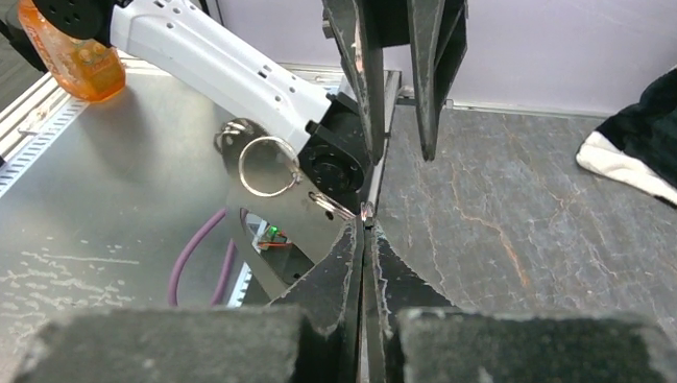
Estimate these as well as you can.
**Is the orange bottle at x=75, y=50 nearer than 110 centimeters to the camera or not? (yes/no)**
Yes

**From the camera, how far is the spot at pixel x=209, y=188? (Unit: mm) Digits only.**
574

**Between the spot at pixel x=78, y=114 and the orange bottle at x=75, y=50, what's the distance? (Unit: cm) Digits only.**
9.8

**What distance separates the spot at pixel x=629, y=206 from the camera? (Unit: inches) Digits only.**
20.2

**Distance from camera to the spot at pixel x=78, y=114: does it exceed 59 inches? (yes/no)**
No

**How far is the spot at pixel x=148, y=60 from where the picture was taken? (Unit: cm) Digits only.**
41.0

